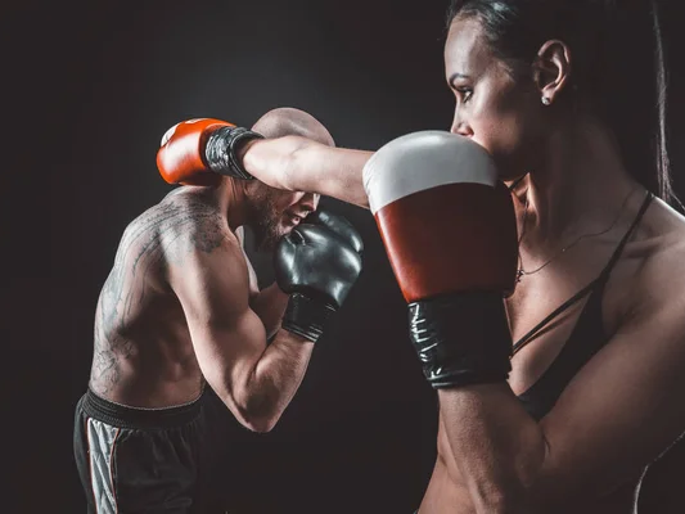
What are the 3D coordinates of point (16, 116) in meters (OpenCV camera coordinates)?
(-1.36, -0.59, 2.63)

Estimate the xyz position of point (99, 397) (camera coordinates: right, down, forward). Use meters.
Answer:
(-0.69, 0.40, 1.78)

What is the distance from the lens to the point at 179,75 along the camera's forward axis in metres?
2.81

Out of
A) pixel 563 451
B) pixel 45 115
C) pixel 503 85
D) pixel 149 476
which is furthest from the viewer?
pixel 45 115

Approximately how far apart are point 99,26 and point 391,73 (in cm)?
131

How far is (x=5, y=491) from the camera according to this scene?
8.74 feet

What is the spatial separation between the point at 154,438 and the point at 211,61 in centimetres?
176

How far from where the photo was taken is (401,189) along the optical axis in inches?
27.8

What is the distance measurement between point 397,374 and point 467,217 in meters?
2.44

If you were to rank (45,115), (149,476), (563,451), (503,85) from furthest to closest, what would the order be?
(45,115) > (149,476) > (503,85) > (563,451)

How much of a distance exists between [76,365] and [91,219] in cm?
64

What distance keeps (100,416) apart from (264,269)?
131 centimetres

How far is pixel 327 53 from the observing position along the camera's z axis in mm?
2914

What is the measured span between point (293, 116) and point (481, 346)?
1.33 meters

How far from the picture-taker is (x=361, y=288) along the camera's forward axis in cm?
304

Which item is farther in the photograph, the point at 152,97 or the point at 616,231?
the point at 152,97

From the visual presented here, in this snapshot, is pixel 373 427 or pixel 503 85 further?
pixel 373 427

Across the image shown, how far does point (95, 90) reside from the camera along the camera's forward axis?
8.93ft

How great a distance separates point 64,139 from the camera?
270cm

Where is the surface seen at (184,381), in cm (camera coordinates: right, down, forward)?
(-46, 36, 183)

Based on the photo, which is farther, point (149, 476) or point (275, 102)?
point (275, 102)

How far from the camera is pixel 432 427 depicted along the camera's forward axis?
10.0 ft

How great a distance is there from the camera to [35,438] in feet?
8.87
